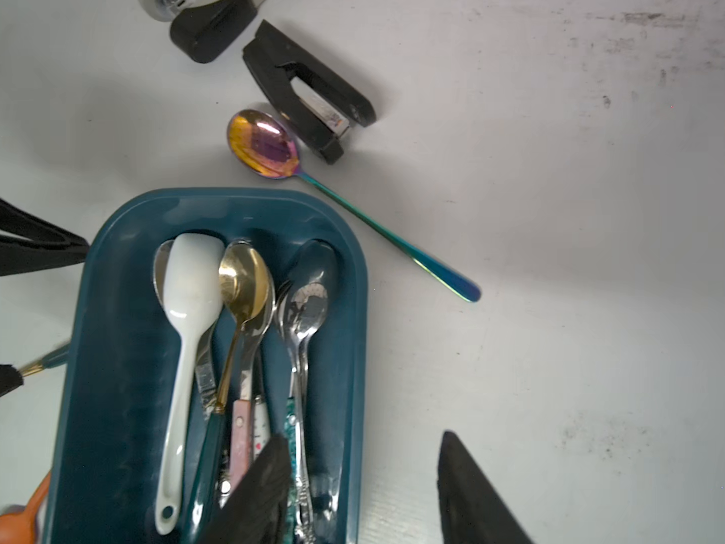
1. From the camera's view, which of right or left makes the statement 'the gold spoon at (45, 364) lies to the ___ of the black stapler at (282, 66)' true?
left
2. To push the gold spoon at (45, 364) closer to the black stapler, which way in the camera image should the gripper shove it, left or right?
right
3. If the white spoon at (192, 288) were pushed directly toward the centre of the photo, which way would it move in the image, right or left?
right
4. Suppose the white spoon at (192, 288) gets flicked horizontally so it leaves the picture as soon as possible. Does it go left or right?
left
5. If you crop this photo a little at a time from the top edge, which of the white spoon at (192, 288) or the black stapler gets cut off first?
the black stapler
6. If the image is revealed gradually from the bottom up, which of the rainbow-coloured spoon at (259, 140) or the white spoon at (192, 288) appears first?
the white spoon
